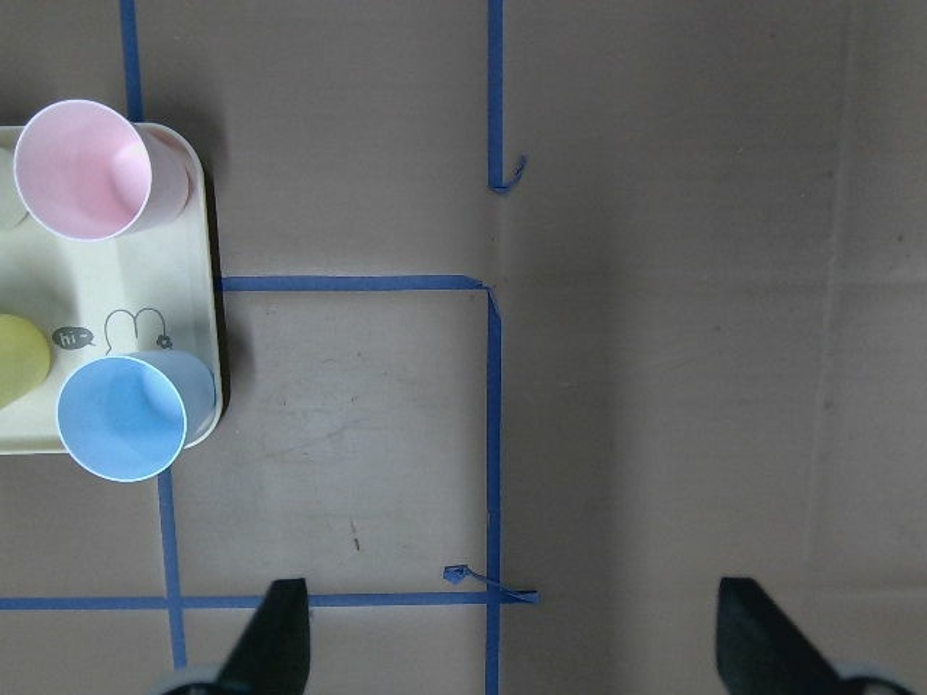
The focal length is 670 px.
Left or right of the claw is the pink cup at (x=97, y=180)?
left
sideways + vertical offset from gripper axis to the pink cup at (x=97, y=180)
left: 10.1 inches, then up: 5.4 inches
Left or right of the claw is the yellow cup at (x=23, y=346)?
left
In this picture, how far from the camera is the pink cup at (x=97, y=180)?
17.3 inches
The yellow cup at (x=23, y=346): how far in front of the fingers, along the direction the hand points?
11.1 inches
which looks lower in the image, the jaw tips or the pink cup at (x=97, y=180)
the jaw tips
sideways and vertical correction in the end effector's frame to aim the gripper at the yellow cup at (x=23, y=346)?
left: 12.1 inches, then up: 1.1 inches
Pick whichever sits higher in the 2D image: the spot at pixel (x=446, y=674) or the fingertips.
the fingertips
